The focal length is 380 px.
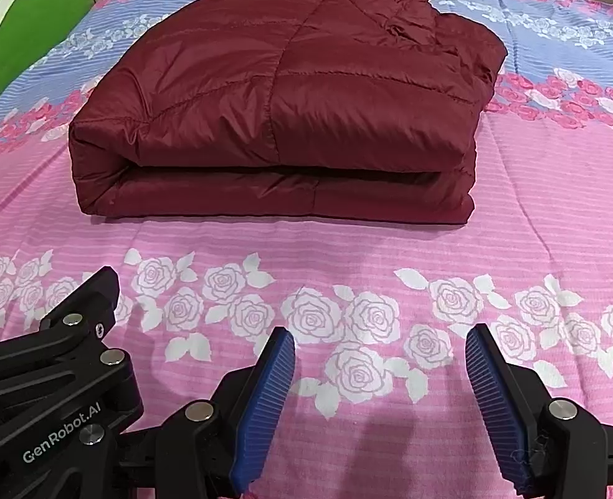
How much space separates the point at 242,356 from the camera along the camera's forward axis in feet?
0.490

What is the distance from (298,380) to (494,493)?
0.081 m

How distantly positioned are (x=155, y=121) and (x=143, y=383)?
12.0cm

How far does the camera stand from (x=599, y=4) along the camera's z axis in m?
0.407

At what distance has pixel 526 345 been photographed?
0.440ft

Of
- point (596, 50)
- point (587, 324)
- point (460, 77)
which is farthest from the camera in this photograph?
point (596, 50)

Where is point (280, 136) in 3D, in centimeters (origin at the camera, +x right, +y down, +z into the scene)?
(-1.2, -4.8, 16.1)

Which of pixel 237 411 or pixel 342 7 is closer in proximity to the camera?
pixel 237 411

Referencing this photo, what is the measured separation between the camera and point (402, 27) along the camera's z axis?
8.29 inches

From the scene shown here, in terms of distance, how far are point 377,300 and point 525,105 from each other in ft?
0.822

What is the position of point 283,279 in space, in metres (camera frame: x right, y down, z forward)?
(-0.011, 0.013, 0.173)

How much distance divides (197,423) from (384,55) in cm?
17.3

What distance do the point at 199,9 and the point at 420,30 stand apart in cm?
15.4

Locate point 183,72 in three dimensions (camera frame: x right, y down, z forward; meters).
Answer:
(-0.068, -0.090, 0.180)

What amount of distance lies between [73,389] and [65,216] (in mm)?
196

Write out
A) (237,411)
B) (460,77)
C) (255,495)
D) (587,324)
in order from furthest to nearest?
(460,77), (587,324), (255,495), (237,411)

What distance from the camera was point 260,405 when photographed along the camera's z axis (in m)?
0.090

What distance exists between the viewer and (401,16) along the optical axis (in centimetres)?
22.1

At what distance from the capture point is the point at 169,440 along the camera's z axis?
0.071m

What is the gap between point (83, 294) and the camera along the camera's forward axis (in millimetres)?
118

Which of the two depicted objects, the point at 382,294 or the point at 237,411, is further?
the point at 382,294

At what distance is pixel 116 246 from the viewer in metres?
0.202

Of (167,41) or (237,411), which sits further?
(167,41)
